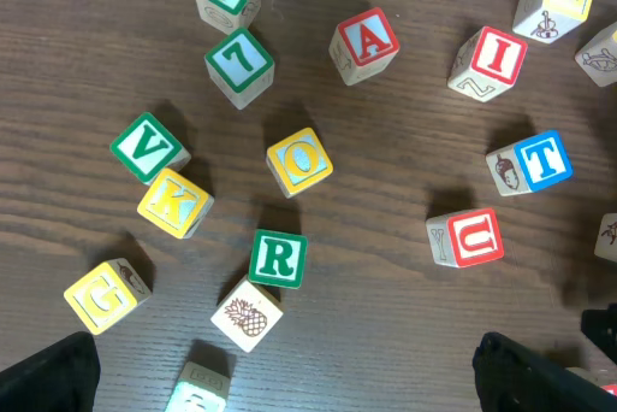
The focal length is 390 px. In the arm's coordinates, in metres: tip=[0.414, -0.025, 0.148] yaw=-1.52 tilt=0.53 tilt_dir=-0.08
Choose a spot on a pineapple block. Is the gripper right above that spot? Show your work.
Pineapple block: pixel (247, 317)
Going straight down, the gripper lands at: (263, 292)
Gap right in the picture ≈ -0.009 m
Gap up in the picture ≈ -0.015 m
Picture right, in the arm's axes = (cos(yaw), sin(yaw)) = (cos(-1.52), sin(-1.52)) = (0.051, -0.999)
Picture up, in the arm's axes = (-sin(yaw), cos(yaw)) = (0.999, 0.051)
Move = gap right × picture right + gap up × picture up = -0.009 × (0.051, -0.999) + (-0.015) × (0.999, 0.051) = (-0.015, 0.008) m
Goal = tip + move = (0.414, -0.025) + (-0.015, 0.008) = (0.399, -0.017) m
Distance to move = √((-0.015)² + 0.008²) = 0.017 m
Lined up (within 0.02 m)? 0.017 < 0.02, so yes
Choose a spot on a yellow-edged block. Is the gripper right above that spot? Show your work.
Yellow-edged block: pixel (300, 164)
Going straight down, the gripper lands at: (263, 292)
Gap right in the picture ≈ 0.020 m
Gap up in the picture ≈ 0.072 m
Picture right, in the arm's axes = (cos(yaw), sin(yaw)) = (cos(-1.52), sin(-1.52)) = (0.051, -0.999)
Picture up, in the arm's axes = (-sin(yaw), cos(yaw)) = (0.999, 0.051)
Move = gap right × picture right + gap up × picture up = 0.020 × (0.051, -0.999) + 0.072 × (0.999, 0.051) = (0.073, -0.016) m
Goal = tip + move = (0.414, -0.025) + (0.073, -0.016) = (0.487, -0.041) m
Distance to move = √(0.073² + (-0.016)²) = 0.075 m
Lined up (within 0.02 m)? 0.075 ≥ 0.02, so no
